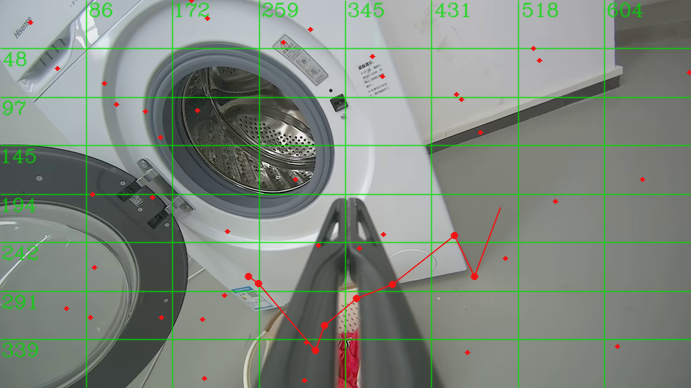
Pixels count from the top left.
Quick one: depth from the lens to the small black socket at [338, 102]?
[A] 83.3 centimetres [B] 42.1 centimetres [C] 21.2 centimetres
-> B
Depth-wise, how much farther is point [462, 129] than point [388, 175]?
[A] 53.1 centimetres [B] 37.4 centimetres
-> A
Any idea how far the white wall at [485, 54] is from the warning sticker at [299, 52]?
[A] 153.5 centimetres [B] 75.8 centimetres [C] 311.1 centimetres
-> B
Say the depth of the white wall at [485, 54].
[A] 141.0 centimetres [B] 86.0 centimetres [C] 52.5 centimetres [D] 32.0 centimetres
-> B
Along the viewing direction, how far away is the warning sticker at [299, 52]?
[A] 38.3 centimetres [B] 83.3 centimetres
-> A
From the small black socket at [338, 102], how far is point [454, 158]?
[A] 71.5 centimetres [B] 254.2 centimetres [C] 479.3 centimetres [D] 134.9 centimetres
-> A
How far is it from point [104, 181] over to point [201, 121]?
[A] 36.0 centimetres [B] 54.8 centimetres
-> A
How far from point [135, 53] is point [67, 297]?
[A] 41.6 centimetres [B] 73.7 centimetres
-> A
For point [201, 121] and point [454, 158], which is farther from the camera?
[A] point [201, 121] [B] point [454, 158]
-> B
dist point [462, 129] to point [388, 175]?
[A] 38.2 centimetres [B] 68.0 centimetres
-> B
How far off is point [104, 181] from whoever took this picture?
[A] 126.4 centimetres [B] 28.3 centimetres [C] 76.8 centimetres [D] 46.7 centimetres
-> D
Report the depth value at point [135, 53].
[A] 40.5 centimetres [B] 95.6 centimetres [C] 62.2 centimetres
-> A
